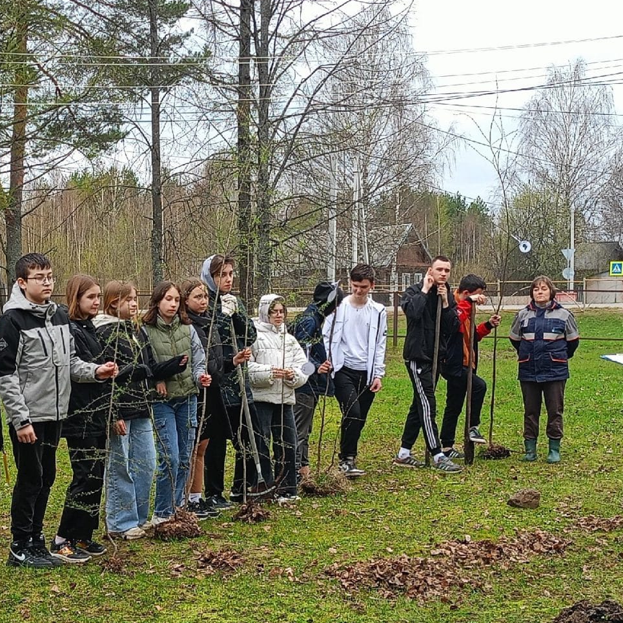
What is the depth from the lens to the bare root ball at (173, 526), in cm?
764.5
